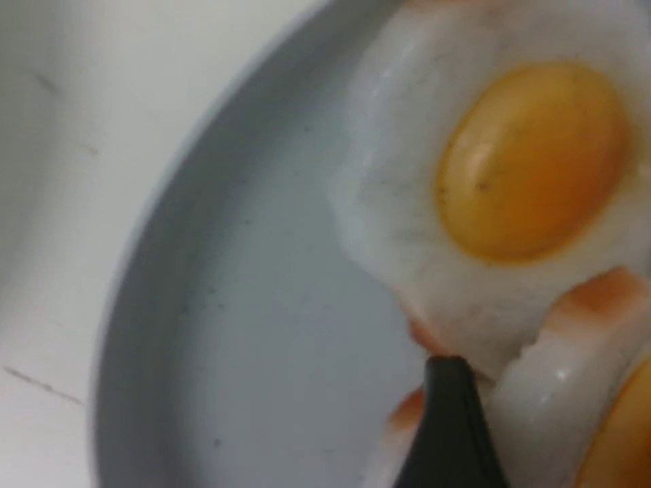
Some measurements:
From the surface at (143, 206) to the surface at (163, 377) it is 32 millimeters.
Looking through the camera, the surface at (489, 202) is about 116 millimeters away.
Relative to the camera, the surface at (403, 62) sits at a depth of 105 millimeters.
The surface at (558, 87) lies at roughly 113 millimeters from the camera.
